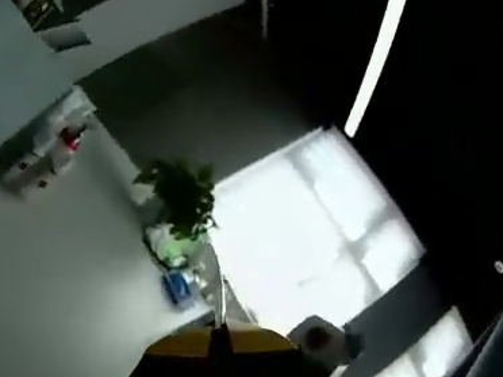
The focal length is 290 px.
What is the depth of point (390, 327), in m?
2.137
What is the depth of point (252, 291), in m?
2.458
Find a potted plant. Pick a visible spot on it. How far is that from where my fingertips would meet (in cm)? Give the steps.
Where the fingertips would meet: pixel (214, 303), depth ≈ 12.4 cm
Potted plant: pixel (177, 223), depth ≈ 118.1 cm
Forward = object depth - fingertip depth = 118.1 - 12.4 = 105.7 cm
Right of the fingertips ≈ -17.3 cm
Down from the fingertips ≈ 7.8 cm
Straight-line distance = sqrt(forward^2 + right^2 + down^2) = sqrt(105.7^2 + (-17.3)^2 + 7.8^2) = 107.4 cm
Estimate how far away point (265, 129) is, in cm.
296.7
